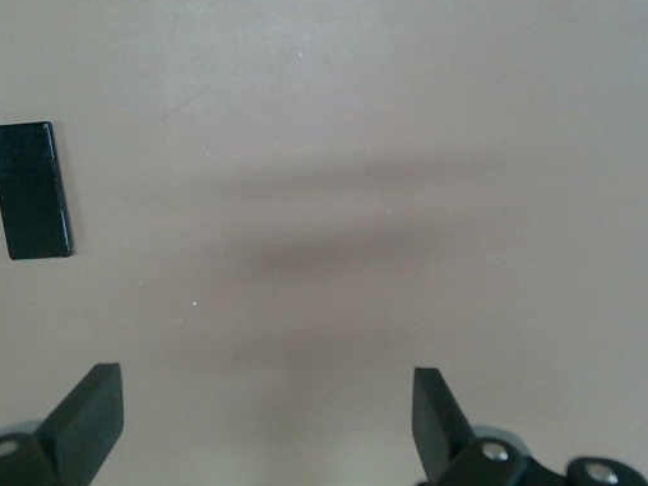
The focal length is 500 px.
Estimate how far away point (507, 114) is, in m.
0.55
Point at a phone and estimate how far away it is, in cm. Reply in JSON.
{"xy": [23, 148], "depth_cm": 54.6}
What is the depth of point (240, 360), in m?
0.61
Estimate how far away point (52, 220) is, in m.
0.57
